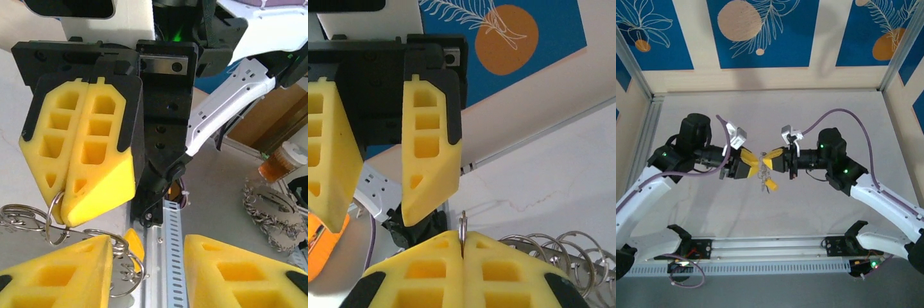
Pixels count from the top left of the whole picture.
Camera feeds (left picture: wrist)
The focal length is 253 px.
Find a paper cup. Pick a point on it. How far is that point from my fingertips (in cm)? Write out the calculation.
Where the fingertips would meet: at (148, 247), depth ≈ 9.4 cm
Paper cup: at (282, 163), depth ≈ 78.1 cm
Forward = object depth - fingertip depth = 78.1 - 9.4 = 68.7 cm
Right of the fingertips ≈ 42.8 cm
Down from the fingertips ≈ -0.3 cm
Total distance = √(forward² + right² + down²) = √(68.7² + 42.8² + (-0.3)²) = 80.9 cm
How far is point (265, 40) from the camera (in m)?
0.303
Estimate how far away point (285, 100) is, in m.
1.001
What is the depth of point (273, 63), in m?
0.400
